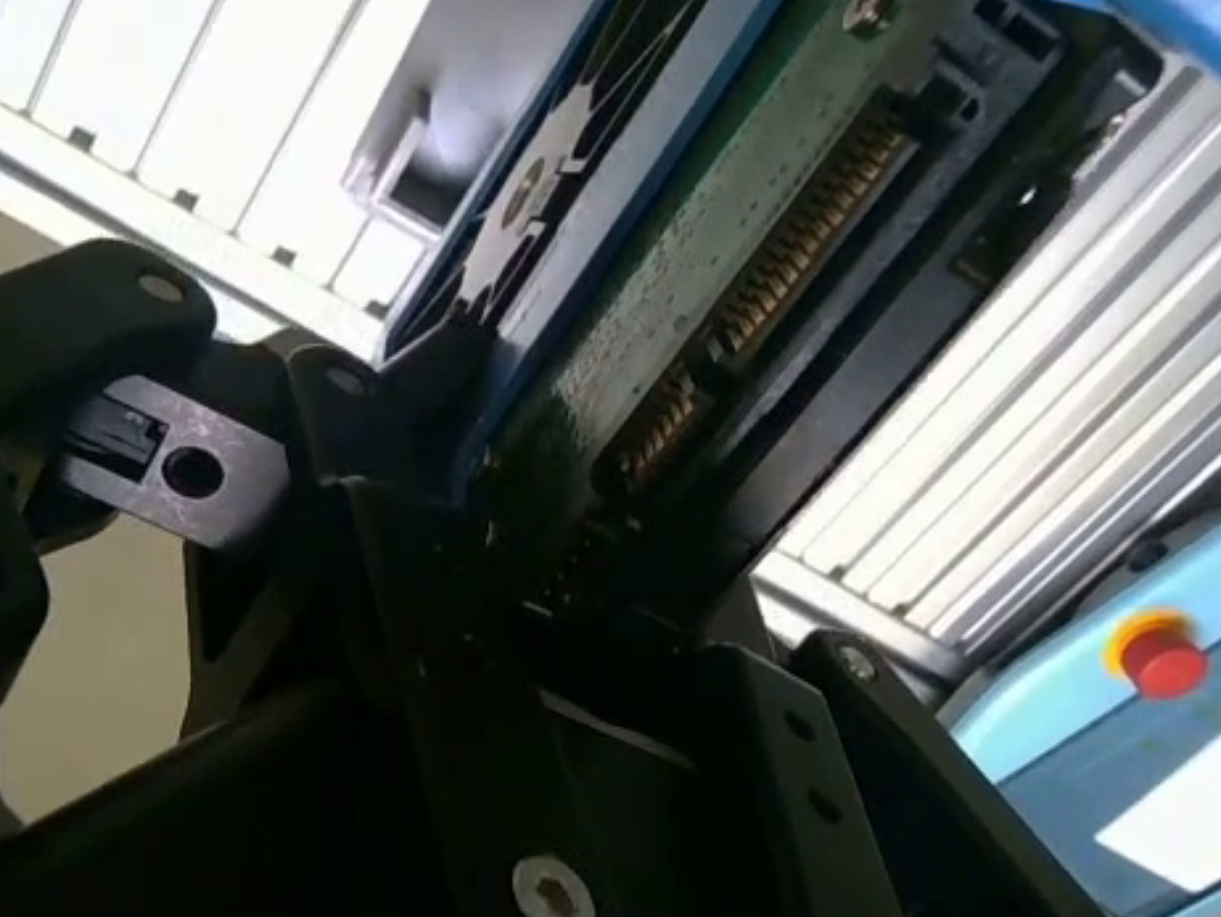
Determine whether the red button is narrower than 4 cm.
yes
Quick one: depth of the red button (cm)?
approx. 41.9 cm
